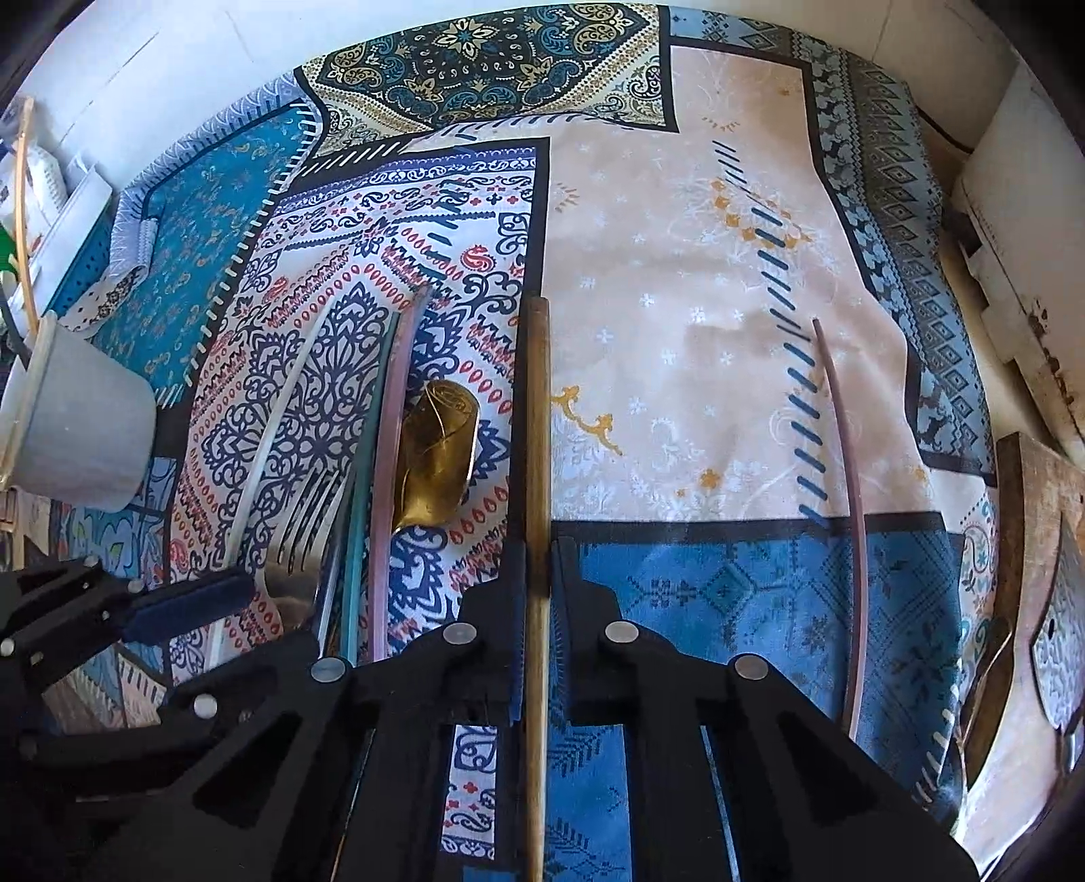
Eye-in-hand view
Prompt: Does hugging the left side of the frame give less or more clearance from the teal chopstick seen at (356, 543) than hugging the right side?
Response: less

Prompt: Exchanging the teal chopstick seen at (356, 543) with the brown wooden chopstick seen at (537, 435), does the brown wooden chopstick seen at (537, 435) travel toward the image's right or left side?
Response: left

